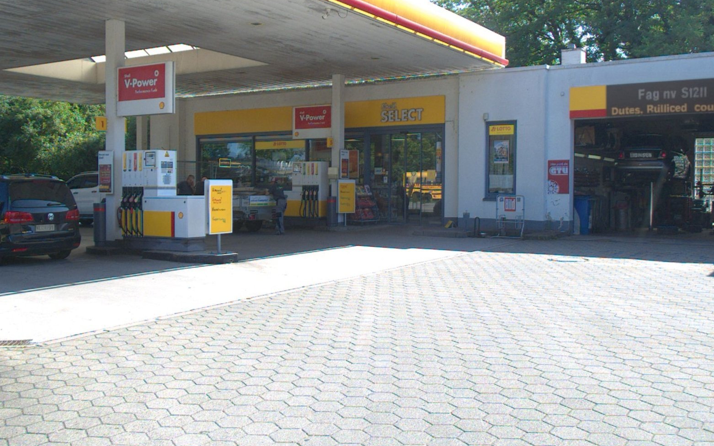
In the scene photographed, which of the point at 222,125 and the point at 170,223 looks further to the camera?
the point at 222,125

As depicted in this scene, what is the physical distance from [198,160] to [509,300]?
66.4 feet

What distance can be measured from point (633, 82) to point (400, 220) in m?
9.70

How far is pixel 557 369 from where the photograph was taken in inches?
248

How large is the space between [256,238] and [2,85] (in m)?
12.1

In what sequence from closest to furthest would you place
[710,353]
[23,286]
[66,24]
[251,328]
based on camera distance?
[710,353] → [251,328] → [23,286] → [66,24]

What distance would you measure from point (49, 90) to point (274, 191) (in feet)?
35.4

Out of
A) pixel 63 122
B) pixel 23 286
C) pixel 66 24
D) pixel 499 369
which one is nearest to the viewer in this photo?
pixel 499 369

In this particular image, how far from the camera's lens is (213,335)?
7.67 m

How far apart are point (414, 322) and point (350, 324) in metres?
0.75

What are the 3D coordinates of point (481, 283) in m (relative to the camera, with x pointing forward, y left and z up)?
(11.38, -1.91, -0.88)

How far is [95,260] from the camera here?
46.5ft

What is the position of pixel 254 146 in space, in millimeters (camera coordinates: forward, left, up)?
(26593, 3698, 2633)

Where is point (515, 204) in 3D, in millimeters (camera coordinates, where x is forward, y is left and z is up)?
(20060, -4293, 492)

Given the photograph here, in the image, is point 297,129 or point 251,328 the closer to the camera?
point 251,328

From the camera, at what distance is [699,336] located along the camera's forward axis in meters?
7.67

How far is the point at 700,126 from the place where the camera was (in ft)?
86.0

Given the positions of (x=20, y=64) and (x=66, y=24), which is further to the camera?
(x=20, y=64)

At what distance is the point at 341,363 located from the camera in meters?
6.65

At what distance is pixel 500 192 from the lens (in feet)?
70.3

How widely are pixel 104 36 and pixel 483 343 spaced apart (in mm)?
13403

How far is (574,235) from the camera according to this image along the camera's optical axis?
2013cm

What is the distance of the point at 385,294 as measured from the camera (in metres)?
10.3
